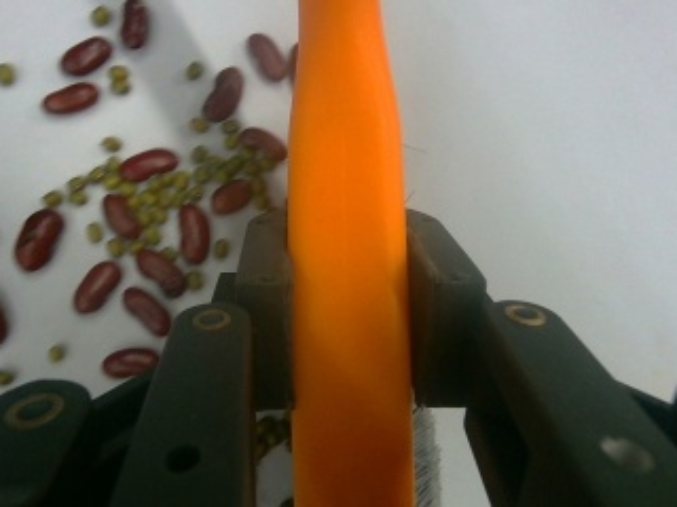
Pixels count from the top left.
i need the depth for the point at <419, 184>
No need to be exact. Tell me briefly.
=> The camera is 15cm from the point at <419, 184>.
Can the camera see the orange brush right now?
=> yes
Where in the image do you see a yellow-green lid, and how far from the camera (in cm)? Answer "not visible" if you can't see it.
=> not visible
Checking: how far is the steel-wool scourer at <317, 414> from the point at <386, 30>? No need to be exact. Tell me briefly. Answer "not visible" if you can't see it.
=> not visible
